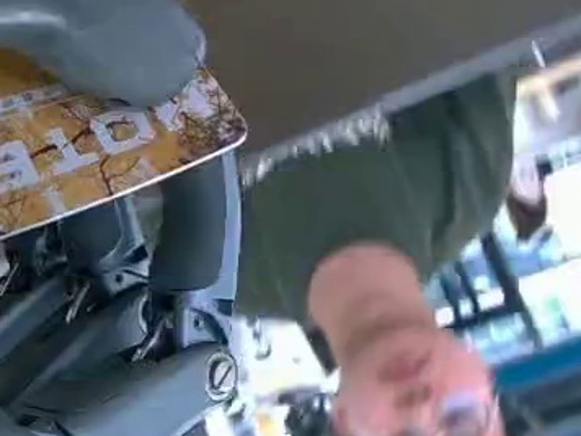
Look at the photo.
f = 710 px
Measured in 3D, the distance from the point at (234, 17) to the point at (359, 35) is 72 mm.
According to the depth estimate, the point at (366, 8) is 382 mm from the camera.
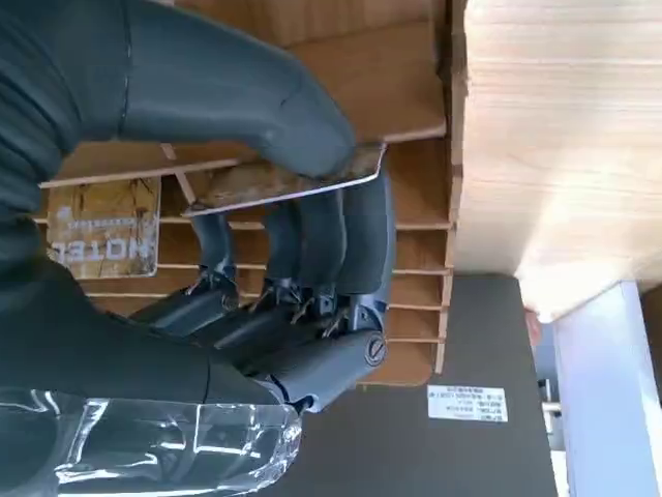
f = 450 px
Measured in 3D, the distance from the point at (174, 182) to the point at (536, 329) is 557 mm.
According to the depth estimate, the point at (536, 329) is 605 mm from the camera.
